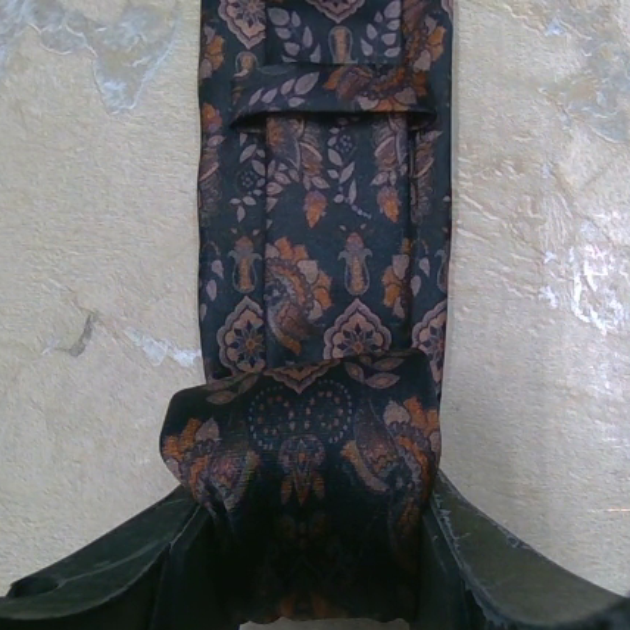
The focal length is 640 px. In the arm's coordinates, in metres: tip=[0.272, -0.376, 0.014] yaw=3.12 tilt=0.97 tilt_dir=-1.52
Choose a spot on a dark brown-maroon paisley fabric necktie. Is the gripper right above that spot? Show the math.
Dark brown-maroon paisley fabric necktie: at (302, 437)
Going straight down, the gripper lands at: (328, 460)
Error right in the image ≈ 0.001 m
Error up in the image ≈ 0.005 m
Image right, in the arm's axes = (cos(yaw), sin(yaw)) = (cos(3.12), sin(3.12)) = (-1.000, 0.022)
Image up, in the arm's axes = (-sin(yaw), cos(yaw)) = (-0.022, -1.000)
Move = error right × image right + error up × image up = 0.001 × (-1.000, 0.022) + 0.005 × (-0.022, -1.000) = (-0.001, -0.005) m
New position = tip + move = (0.272, -0.376) + (-0.001, -0.005) = (0.271, -0.381) m
Distance to move = √((-0.001)² + (-0.005)²) = 0.005 m
Lined up (within 0.02 m)? 0.005 < 0.02, so yes
